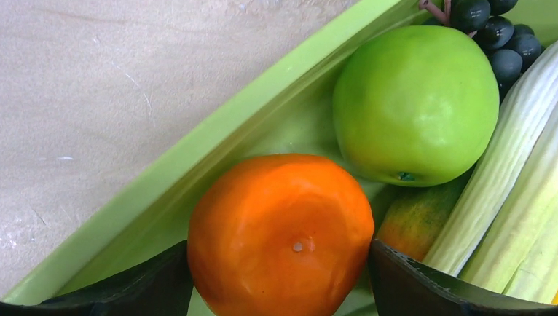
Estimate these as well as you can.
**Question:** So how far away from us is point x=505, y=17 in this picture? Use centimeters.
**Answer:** Around 18.9 centimeters

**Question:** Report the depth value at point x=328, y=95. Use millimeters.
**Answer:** Around 188 millimeters

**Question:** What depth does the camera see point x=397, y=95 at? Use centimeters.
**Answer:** Around 13.2 centimeters

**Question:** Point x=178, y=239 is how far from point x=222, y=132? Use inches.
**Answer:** Around 3.5 inches

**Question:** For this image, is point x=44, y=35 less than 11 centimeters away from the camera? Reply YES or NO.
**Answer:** NO

